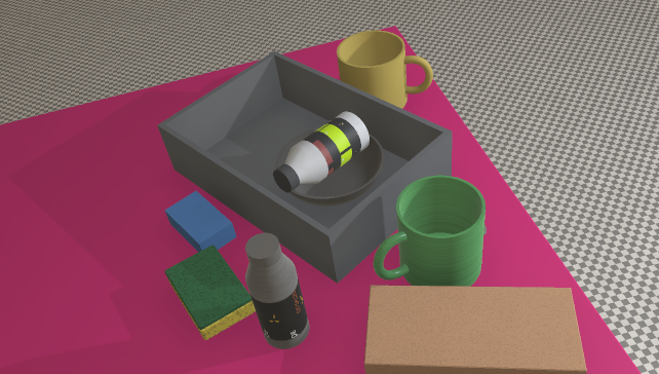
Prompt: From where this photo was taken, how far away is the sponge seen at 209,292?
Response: 66.5 cm.

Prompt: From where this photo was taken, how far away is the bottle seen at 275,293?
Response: 57.4 cm.

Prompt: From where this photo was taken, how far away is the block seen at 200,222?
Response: 74.2 cm.

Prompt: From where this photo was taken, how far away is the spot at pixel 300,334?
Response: 63.0 cm.

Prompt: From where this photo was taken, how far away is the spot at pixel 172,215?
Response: 75.6 cm.

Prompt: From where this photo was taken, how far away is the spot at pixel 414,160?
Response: 70.0 cm.

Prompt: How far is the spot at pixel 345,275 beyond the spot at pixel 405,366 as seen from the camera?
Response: 12.6 cm.

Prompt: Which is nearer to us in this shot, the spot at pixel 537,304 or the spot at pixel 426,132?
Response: The spot at pixel 537,304.

